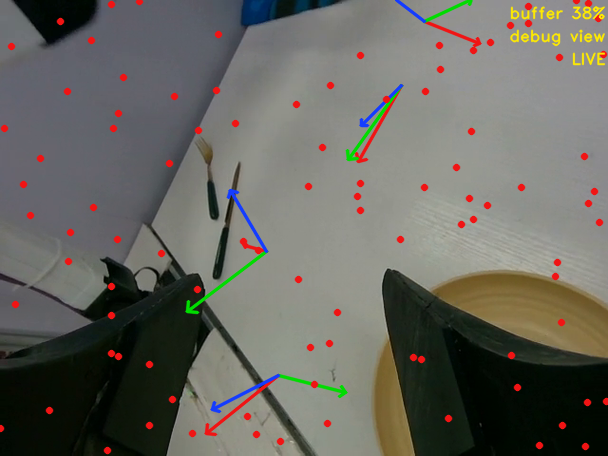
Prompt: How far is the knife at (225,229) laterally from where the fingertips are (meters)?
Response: left: 0.117 m

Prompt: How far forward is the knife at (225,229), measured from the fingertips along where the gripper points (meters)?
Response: around 0.293 m

